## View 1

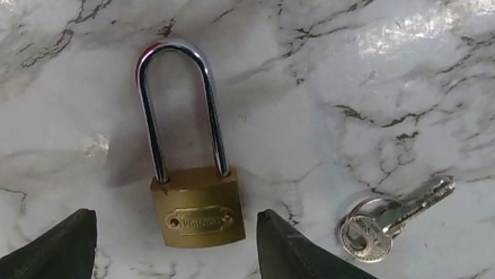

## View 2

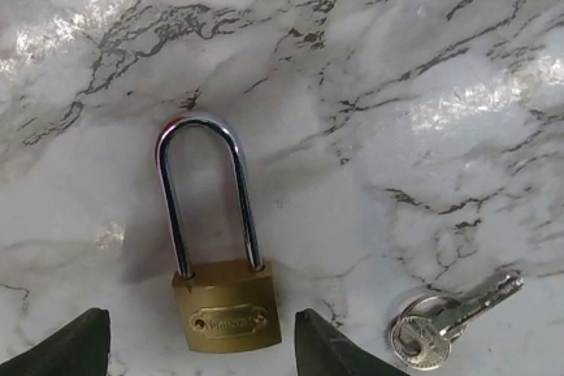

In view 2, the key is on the right.
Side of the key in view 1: right.
